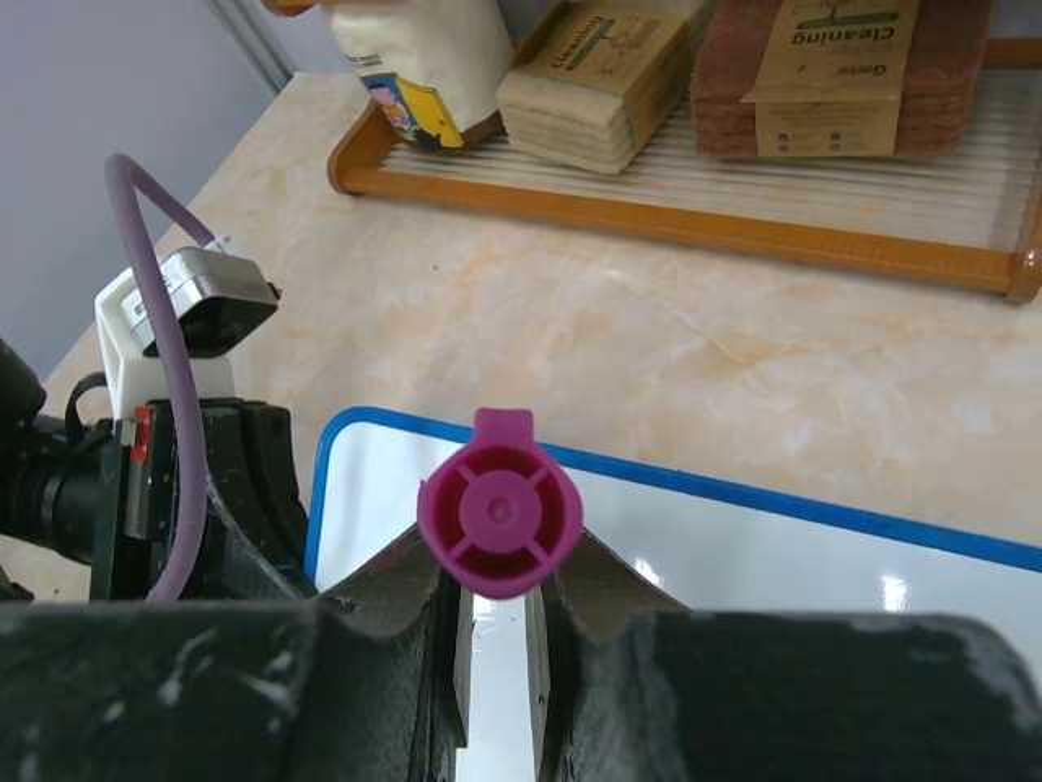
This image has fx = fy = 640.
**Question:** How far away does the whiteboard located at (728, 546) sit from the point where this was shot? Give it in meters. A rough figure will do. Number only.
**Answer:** 0.18

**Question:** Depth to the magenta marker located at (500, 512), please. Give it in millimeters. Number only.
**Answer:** 70

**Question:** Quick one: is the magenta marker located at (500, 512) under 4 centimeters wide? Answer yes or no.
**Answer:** Yes

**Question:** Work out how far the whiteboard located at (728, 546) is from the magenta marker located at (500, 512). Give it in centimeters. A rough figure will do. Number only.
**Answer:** 13

